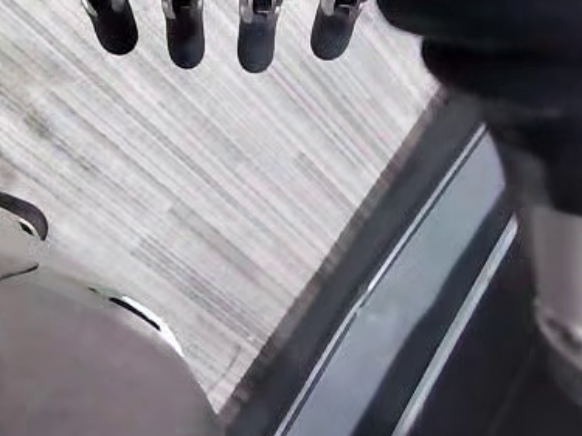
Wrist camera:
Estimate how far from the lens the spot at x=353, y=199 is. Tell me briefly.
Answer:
Roughly 77.4 cm.
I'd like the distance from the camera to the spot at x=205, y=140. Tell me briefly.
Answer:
Approximately 63.2 cm.
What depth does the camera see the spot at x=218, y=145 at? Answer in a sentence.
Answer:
The spot at x=218, y=145 sits about 64.2 cm away.
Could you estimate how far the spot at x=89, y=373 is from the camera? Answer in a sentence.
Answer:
I'd estimate 10.8 cm.
